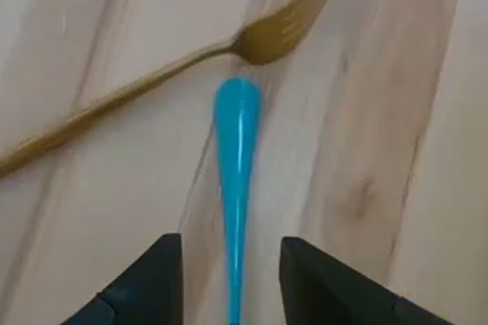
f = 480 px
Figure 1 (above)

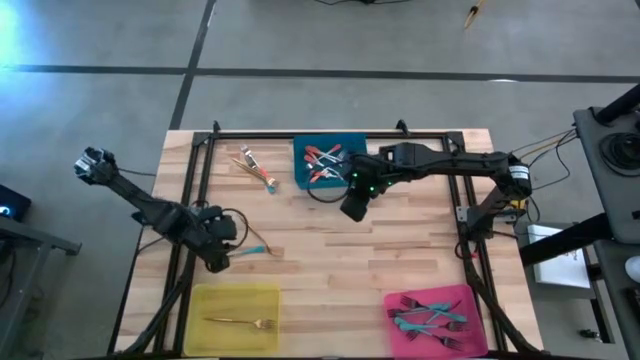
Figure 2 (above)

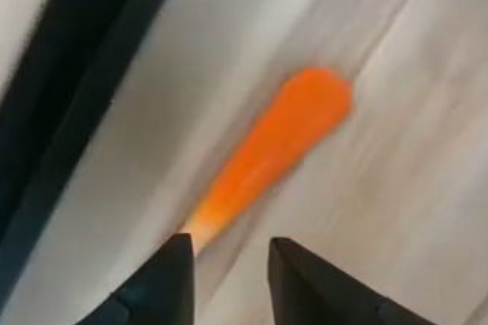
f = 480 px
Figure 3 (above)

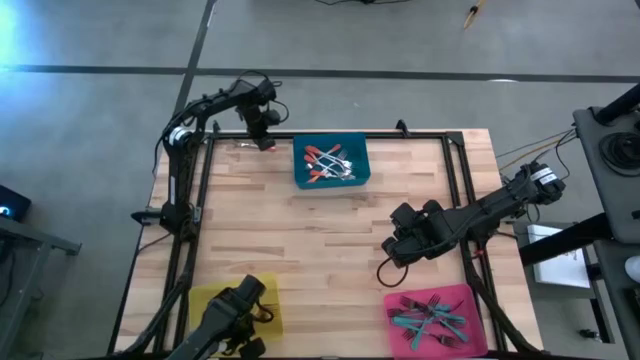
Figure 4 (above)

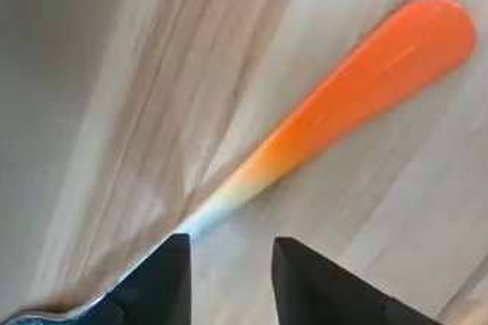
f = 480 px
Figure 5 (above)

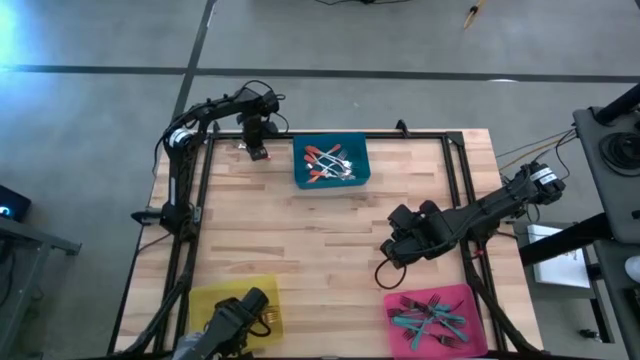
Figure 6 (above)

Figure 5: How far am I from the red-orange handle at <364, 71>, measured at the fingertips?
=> 1.9 inches
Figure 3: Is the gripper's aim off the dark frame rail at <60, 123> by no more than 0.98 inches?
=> no
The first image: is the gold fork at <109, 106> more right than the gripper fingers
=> no
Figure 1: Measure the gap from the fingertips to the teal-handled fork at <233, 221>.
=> 3.1 inches
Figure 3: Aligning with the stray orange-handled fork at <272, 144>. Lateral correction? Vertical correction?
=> 0.4 inches to the right / 0.8 inches up
